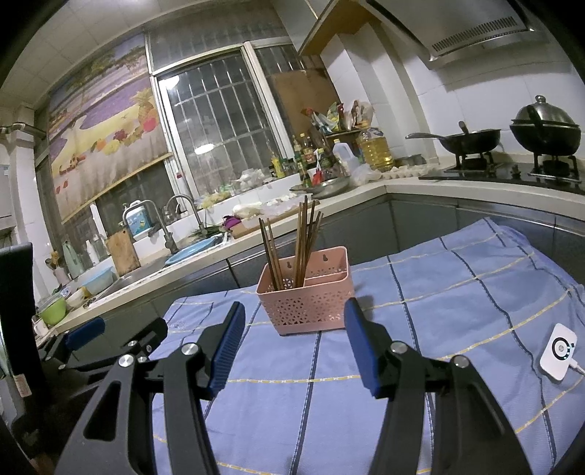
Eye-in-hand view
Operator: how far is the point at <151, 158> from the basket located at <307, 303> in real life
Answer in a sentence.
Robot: Measured point to point, the basket located at <307, 303> and the point at <151, 158> are 141.9 cm apart.
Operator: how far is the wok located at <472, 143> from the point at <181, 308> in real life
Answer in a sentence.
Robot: Measured point to point, the point at <181, 308> and the wok located at <472, 143> are 119.1 cm apart.
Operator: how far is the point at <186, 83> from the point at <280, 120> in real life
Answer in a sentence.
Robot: Measured point to point, the point at <280, 120> and the point at <186, 83> are 84.7 cm apart.
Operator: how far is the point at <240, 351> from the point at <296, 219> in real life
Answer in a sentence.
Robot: Measured point to point, the point at <296, 219> and the point at <240, 351> are 56.9 cm apart.
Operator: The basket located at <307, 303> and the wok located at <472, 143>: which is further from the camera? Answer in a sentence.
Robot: Of the basket located at <307, 303> and the wok located at <472, 143>, the more distant from the viewpoint is the wok.
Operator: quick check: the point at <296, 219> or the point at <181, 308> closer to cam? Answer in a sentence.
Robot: Checking the point at <296, 219> against the point at <181, 308>, the one with less depth is the point at <181, 308>.
